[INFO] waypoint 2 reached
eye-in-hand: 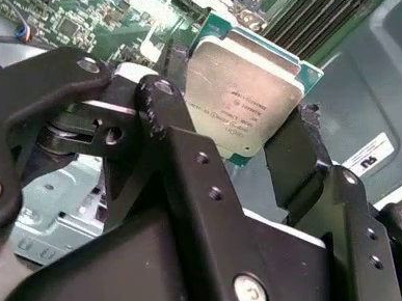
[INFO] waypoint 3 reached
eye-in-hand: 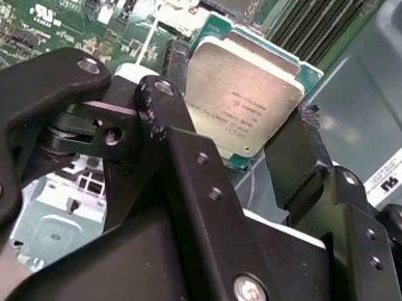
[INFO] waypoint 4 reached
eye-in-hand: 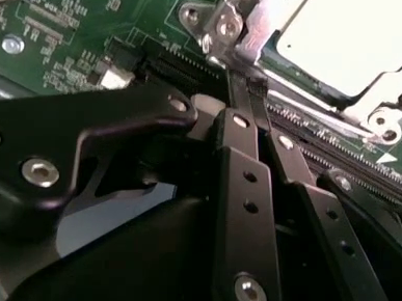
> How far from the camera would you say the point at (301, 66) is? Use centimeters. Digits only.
14.3
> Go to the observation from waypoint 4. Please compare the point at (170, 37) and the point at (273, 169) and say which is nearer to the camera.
point at (273, 169)
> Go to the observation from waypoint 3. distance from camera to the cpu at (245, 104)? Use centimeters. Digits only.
14.7
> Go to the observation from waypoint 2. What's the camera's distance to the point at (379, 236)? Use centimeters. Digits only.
9.8
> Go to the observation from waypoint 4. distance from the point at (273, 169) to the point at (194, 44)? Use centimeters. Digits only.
6.3
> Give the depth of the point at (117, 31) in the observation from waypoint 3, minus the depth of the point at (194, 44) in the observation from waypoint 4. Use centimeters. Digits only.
11.6
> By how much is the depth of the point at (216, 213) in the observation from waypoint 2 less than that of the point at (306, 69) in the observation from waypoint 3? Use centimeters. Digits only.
6.6
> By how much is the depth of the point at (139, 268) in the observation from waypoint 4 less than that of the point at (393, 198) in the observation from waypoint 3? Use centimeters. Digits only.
11.6
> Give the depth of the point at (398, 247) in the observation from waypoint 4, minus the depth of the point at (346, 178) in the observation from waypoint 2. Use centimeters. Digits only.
-2.4
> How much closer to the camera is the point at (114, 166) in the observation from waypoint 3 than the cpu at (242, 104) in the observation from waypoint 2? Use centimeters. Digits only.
3.6
